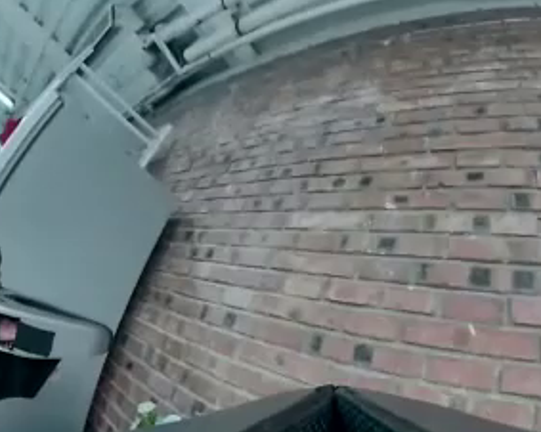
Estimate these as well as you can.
> How far apart are the spot at (513, 69) and the spot at (236, 151) in real space, point to point? In centimetres, please. A rough figure will do.
100 cm
> Please determine whether the spot at (473, 371) is closer to the camera than the spot at (513, 69).
yes
> Farther one, the spot at (197, 270) or the spot at (280, 113)?
the spot at (280, 113)
> Could you estimate how far the spot at (169, 255) is from the camera? In centimetres, please. A rough figure will do.
104 cm
> How far is the spot at (295, 4) from where the picture was taken? In centimetres, please. A rough figure will do.
121 cm
> Please report the distance between the lens and the spot at (236, 151). In centimetres, please. A rough figure will do.
116 cm
